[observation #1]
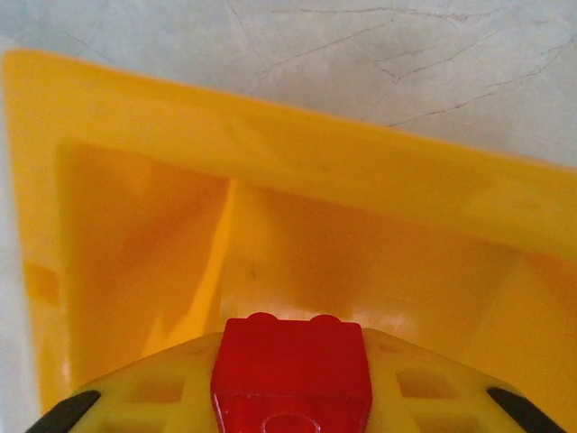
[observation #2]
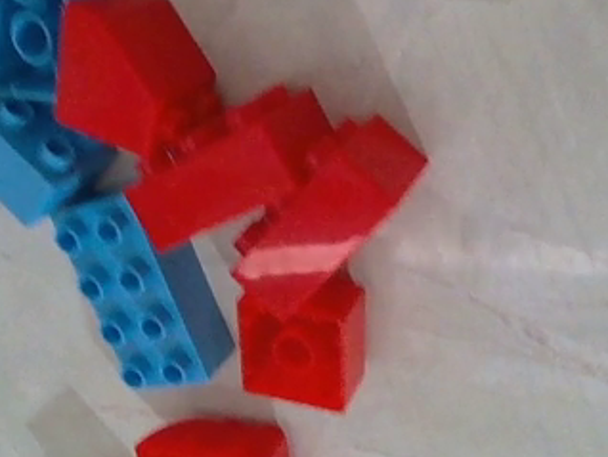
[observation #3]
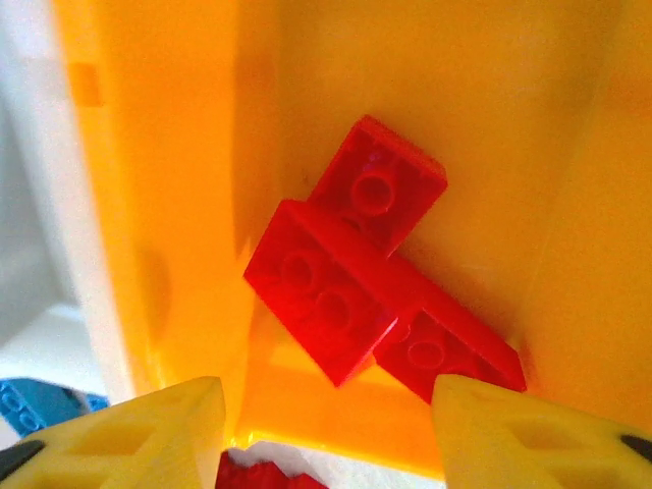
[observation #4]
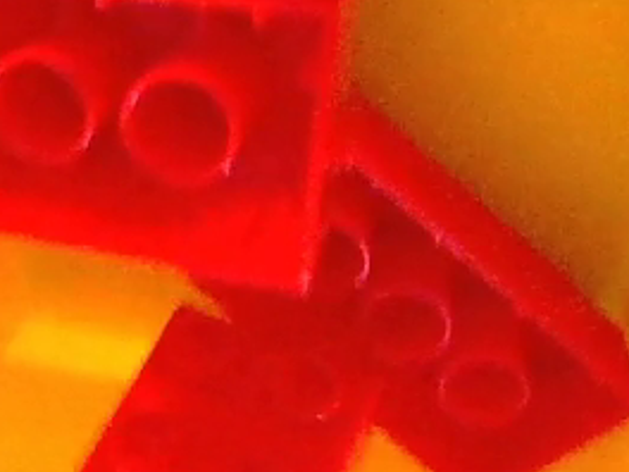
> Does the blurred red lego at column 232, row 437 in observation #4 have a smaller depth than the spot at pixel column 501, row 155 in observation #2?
yes
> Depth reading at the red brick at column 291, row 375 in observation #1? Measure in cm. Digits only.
6.7
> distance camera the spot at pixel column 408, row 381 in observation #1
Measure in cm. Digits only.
6.9
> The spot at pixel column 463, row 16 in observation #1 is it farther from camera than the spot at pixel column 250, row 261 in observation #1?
no
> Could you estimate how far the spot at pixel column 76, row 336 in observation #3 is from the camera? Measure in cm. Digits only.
18.8
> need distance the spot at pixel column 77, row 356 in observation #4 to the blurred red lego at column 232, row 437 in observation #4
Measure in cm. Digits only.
4.7
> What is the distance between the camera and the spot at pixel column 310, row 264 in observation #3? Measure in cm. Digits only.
11.3
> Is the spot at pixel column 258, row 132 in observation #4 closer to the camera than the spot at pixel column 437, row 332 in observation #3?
yes
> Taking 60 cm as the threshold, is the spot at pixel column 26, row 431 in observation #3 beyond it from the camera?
no
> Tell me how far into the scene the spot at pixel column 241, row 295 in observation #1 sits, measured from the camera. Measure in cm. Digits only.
14.3
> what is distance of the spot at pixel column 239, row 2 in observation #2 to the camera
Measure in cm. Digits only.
19.7
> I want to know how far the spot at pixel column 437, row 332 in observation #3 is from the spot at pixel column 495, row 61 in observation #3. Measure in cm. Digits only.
8.5
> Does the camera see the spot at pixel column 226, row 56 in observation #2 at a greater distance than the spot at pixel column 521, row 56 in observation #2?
yes
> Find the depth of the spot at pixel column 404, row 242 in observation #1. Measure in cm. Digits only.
12.2
